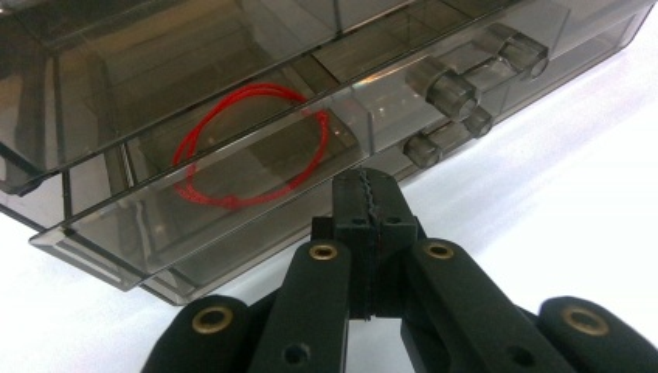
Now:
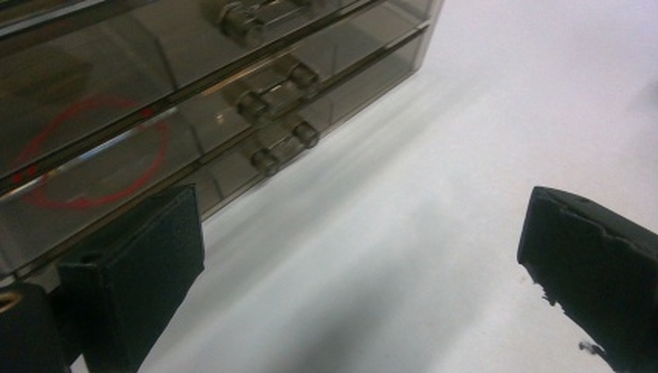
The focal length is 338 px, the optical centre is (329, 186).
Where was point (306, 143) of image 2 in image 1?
[475, 130]
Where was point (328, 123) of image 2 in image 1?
[500, 110]
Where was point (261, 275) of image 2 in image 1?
hidden
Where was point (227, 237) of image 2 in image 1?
hidden
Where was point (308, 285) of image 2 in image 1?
hidden
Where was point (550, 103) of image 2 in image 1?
out of view
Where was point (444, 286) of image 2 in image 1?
out of view
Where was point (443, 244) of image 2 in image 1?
out of view
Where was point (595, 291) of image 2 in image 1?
on the gripper
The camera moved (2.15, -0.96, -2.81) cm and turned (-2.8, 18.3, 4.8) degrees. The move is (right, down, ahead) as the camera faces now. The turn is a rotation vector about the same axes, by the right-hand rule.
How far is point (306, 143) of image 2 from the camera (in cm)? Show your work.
Match in image 1: (475, 130)
Lens distortion: small
Without the rotation = (475, 130) rotated by (2.8, -18.3, -4.8) degrees = (354, 111)
Parallax in x = 354 − 306 = 48 px
Pixels from centre = 354 − 329 = 25 px
Depth = (focal length × move right − pixels from centre × move ahead) / parallax = (338 × 2.15 − 25 × (-2.81)) / 48 = (726.7 − (-70.25)) / 48 = 796.95 / 48 = 16.6 cm
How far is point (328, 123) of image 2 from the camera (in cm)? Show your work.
Match in image 1: (500, 110)
Lens distortion: small
Without the rotation = (500, 110) rotated by (2.8, -18.3, -4.8) degrees = (374, 92)
Parallax in x = 374 − 328 = 46 px
Pixels from centre = 374 − 329 = 45 px
Depth = (focal length × move right − pixels from centre × move ahead) / parallax = (338 × 2.15 − 45 × (-2.81)) / 46 = (726.7 − (-126.45)) / 46 = 853.15 / 46 = 18.5 cm
